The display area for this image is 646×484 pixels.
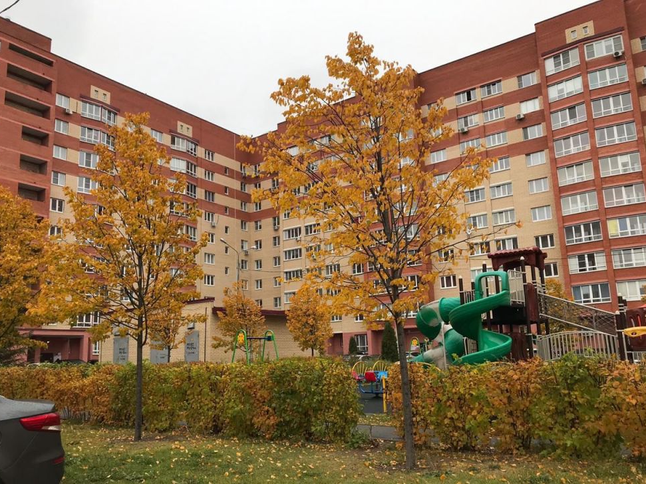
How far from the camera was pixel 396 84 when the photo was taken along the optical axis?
8590mm

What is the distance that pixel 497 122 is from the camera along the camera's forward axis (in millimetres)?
45614

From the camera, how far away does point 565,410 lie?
7547mm

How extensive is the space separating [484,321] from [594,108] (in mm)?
29372

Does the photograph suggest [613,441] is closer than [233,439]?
Yes

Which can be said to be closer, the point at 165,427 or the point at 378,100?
the point at 378,100

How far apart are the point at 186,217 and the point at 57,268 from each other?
296 cm

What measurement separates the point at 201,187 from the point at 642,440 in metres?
55.8

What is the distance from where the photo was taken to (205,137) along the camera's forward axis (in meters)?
60.7

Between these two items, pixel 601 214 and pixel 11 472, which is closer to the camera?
pixel 11 472

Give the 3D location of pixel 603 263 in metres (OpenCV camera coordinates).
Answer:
(21.14, 1.63, 38.04)

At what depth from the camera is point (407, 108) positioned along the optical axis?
8692mm

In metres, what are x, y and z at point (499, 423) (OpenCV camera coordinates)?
(2.83, 2.89, 8.04)

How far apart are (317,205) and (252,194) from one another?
4.07 feet

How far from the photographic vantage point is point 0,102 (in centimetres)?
4154

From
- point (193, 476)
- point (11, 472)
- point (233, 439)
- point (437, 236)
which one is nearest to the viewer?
point (11, 472)

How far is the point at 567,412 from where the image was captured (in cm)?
751

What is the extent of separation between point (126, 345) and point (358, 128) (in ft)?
104

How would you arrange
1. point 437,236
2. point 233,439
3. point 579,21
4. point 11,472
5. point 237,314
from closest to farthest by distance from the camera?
point 11,472
point 437,236
point 233,439
point 237,314
point 579,21

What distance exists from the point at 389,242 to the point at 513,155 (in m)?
40.5

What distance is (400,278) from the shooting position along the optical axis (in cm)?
814

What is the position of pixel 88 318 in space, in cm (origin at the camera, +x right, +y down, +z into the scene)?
(-2172, 711, 4646)

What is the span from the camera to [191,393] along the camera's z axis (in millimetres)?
11170
